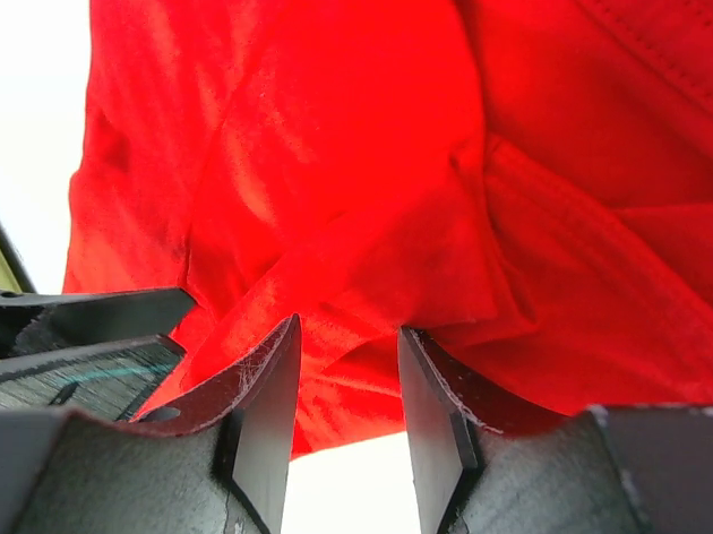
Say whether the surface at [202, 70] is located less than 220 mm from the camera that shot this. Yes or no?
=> Yes.
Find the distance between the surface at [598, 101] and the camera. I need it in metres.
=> 0.092 m.
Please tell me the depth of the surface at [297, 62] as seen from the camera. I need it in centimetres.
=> 13.3 cm.
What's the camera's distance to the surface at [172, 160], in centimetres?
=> 20.2 cm.
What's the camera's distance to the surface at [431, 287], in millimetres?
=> 127 mm.
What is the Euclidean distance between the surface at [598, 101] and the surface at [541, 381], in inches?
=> 2.9 in.
